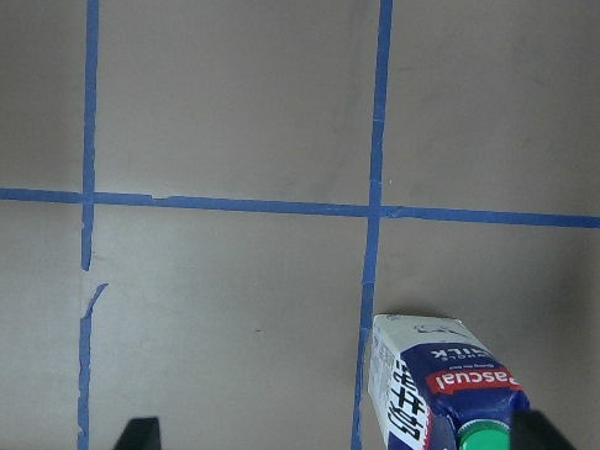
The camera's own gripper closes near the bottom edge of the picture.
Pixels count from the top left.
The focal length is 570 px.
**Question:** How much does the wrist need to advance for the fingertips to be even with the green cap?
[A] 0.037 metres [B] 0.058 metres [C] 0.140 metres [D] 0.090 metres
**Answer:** [C] 0.140 metres

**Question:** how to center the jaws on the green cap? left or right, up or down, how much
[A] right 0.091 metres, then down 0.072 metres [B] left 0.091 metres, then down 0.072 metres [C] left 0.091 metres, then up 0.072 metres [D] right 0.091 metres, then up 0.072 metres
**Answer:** [A] right 0.091 metres, then down 0.072 metres

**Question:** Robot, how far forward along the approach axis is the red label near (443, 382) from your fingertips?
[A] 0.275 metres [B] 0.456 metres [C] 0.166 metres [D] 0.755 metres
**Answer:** [C] 0.166 metres

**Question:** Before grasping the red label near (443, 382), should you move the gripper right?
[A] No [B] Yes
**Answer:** [B] Yes

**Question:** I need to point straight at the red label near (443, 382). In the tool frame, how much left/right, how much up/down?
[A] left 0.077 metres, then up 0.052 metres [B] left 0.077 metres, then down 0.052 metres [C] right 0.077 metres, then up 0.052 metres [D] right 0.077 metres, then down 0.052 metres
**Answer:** [D] right 0.077 metres, then down 0.052 metres

